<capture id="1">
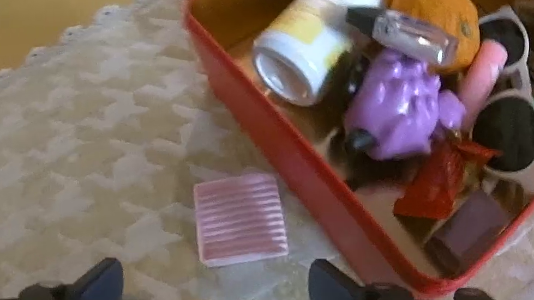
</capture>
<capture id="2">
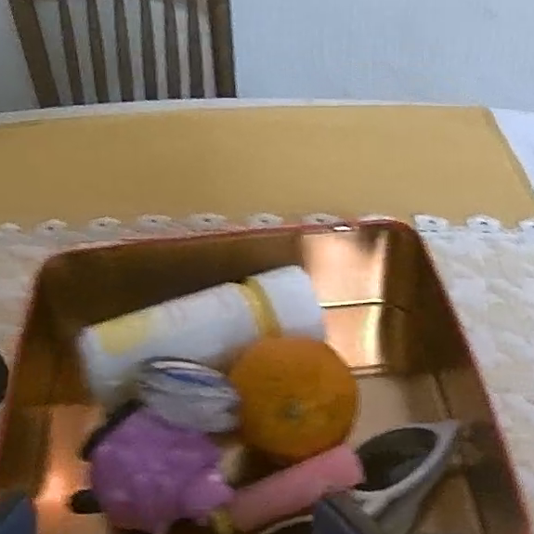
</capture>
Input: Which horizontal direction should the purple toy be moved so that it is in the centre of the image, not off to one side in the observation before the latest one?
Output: left
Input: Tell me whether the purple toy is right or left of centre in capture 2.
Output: left
